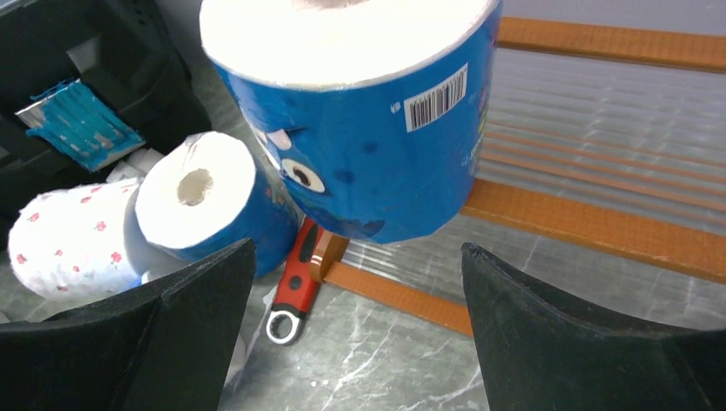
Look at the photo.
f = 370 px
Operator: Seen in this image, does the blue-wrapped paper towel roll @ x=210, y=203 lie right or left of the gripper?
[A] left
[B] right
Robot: A
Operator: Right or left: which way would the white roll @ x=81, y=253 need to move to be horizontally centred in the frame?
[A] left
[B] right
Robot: B
